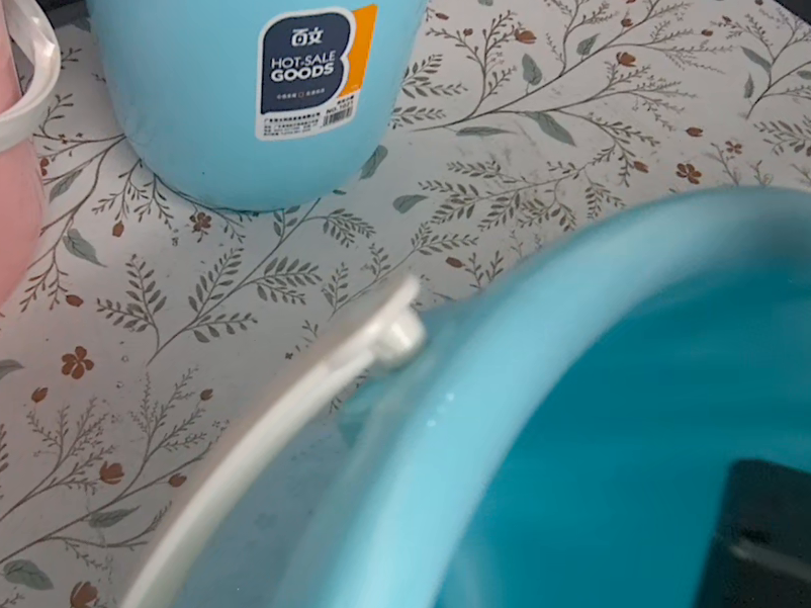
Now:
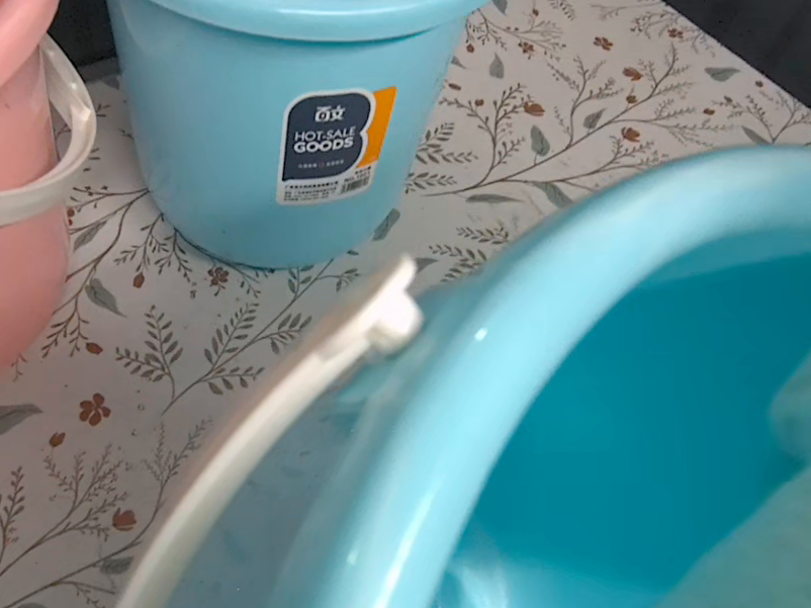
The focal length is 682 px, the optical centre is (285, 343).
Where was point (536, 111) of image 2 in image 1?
[527, 39]
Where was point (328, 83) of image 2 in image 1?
[303, 1]
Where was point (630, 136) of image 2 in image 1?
[625, 61]
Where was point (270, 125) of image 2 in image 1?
[244, 52]
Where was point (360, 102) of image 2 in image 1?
[339, 23]
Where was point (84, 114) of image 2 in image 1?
[47, 50]
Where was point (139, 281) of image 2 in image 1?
[118, 230]
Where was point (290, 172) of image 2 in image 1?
[269, 104]
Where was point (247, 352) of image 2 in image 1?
[233, 298]
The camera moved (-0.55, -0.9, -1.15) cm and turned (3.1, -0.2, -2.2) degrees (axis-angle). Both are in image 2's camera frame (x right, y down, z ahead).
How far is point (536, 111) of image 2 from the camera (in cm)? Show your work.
In image 1: (527, 39)
Lens distortion: small, but non-square pixels can throw off triangulation
Depth ≈ 52.0 cm
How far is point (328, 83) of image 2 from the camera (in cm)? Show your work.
In image 1: (303, 1)
Lens distortion: small, but non-square pixels can throw off triangulation
Depth ≈ 29.0 cm
